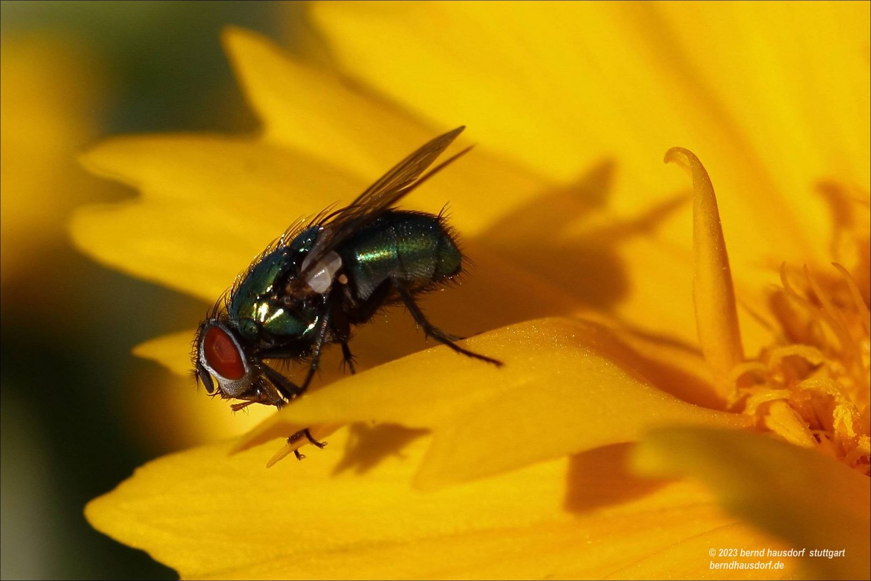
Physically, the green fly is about 11 mm in length.
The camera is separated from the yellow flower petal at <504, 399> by 46 mm.
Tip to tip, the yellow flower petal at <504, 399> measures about 13 mm.
